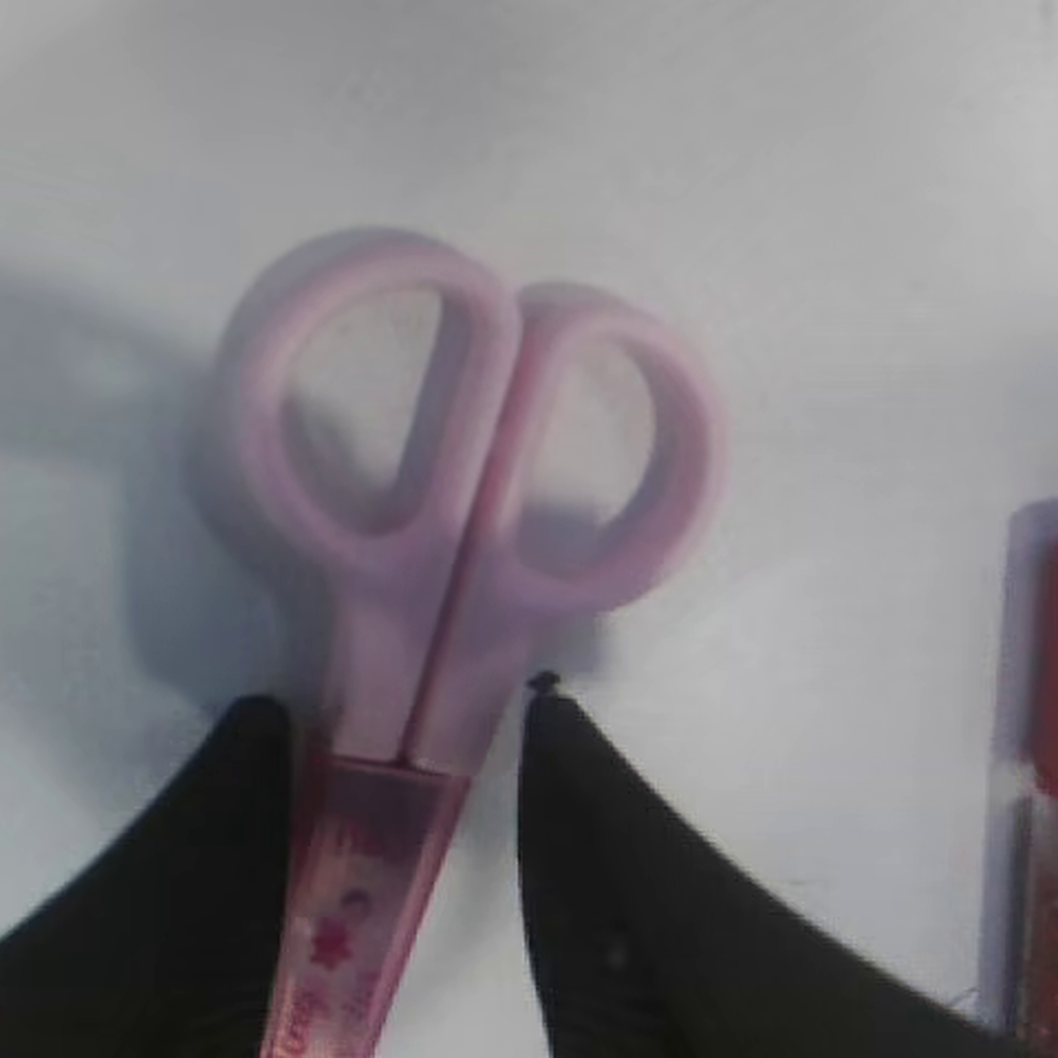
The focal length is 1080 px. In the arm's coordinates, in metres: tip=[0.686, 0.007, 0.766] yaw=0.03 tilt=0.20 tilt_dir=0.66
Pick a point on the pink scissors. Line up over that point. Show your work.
Pink scissors: at (446, 549)
Spot straight below the gripper: (403, 779)
Gap right in the image ≈ 0.004 m
Gap up in the image ≈ 0.027 m
Image right, in the arm's axes = (cos(yaw), sin(yaw)) = (cos(0.03), sin(0.03)) = (1.000, 0.030)
Image up, in the arm's axes = (-sin(yaw), cos(yaw)) = (-0.030, 1.000)
Move = gap right * image right + gap up * image up = 0.004 * (1.000, 0.030) + 0.027 * (-0.030, 1.000) = (0.003, 0.027) m
New position = tip + move = (0.686, 0.007) + (0.003, 0.027) = (0.689, 0.034) m
Distance to move = sqrt(0.003^2 + 0.027^2) = 0.027 m
Lined up before the move (within 0.02 m)? 0.027 >= 0.02, so no
